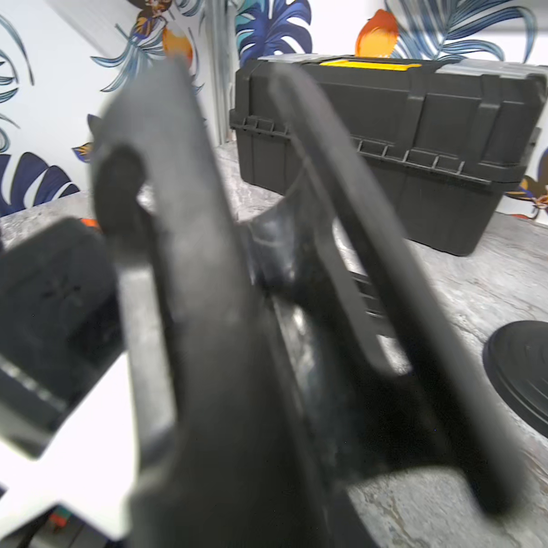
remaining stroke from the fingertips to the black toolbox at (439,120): 306 millimetres
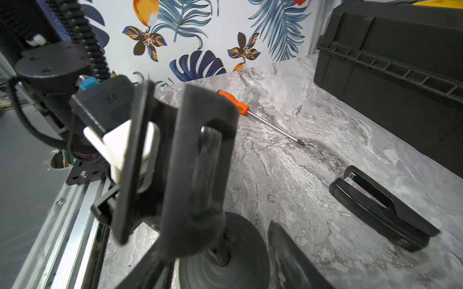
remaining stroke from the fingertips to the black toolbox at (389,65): 259 millimetres
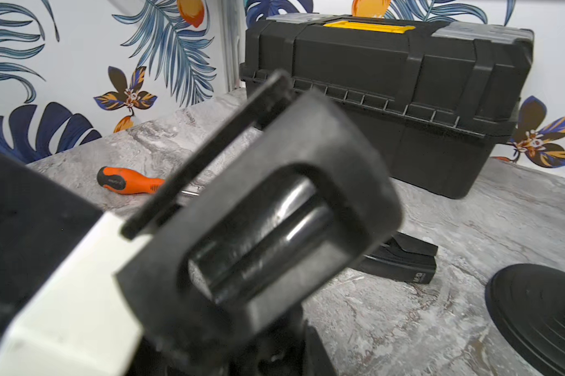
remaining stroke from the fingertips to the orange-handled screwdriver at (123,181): 288 millimetres
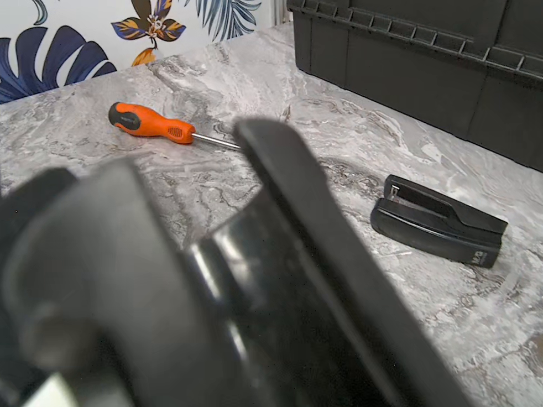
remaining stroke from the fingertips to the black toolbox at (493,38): 324 millimetres
